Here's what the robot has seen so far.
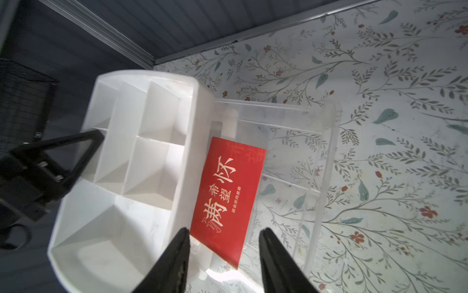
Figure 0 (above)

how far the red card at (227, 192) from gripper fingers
12.3cm
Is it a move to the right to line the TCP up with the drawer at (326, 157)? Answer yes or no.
Yes
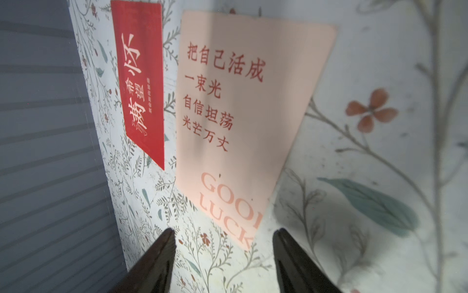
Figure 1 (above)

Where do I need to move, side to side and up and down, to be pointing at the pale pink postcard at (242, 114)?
0.9cm right / 5.9cm up
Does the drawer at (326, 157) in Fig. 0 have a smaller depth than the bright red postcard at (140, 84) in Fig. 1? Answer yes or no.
No
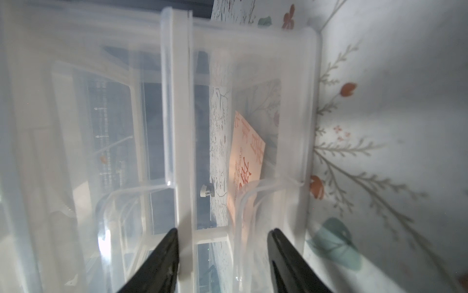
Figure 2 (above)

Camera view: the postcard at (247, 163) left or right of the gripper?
Right
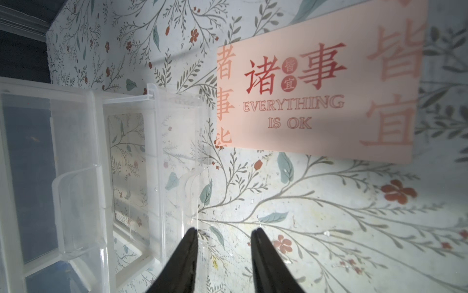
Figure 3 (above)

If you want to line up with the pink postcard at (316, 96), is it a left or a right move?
Right
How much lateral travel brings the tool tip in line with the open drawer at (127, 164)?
17.4cm left
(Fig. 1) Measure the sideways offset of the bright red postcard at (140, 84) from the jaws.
8.9cm left
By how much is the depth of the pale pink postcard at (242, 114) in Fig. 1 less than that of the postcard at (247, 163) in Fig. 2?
7.3cm
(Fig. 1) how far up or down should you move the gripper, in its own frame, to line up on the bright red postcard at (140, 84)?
6.4cm up
